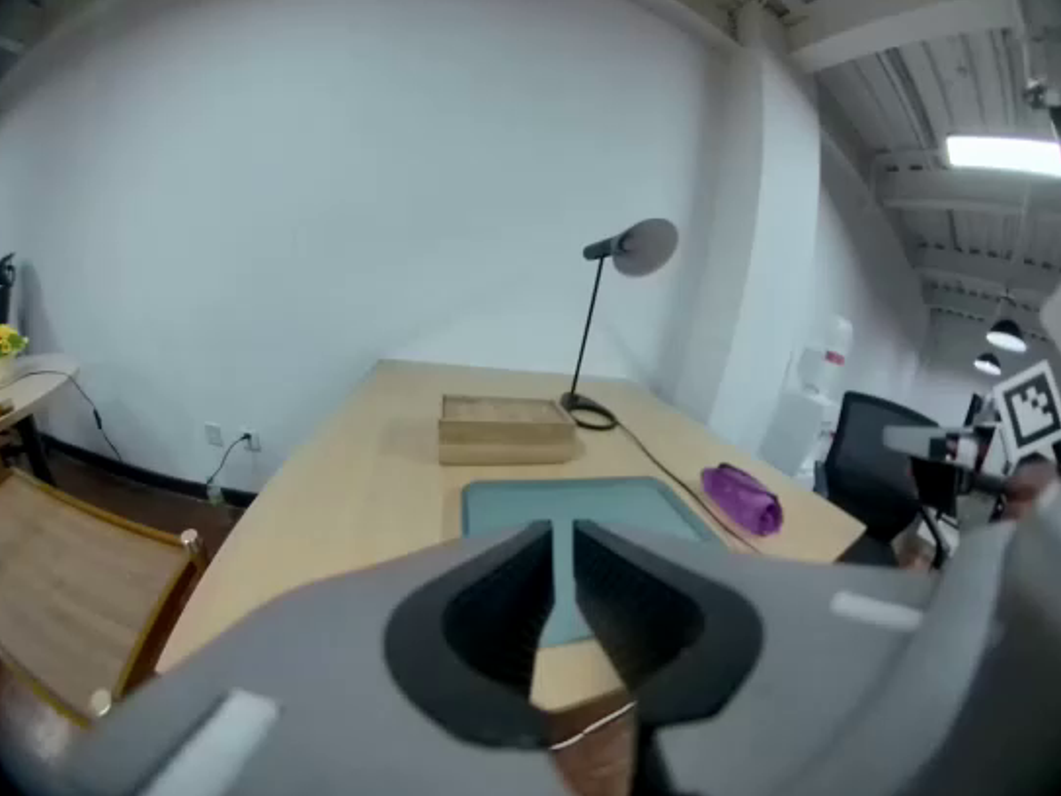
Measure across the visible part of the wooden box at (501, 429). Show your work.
True size ≈ 21.3 cm
Endpoints: (439, 429), (574, 429)
Size in pixels = 574 − 439 = 135 px
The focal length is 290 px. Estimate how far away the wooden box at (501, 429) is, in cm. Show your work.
Distance = focal length × true size / size in pixels = 290 × 21.3 / 135 = 45.8 cm
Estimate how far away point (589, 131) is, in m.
0.928
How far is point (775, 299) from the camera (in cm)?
119.6
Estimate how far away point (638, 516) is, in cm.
39.2
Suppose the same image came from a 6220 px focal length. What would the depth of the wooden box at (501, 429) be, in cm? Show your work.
Distance = focal length × true size / size in pixels = 6220 × 21.3 / 135 = 981.4 cm
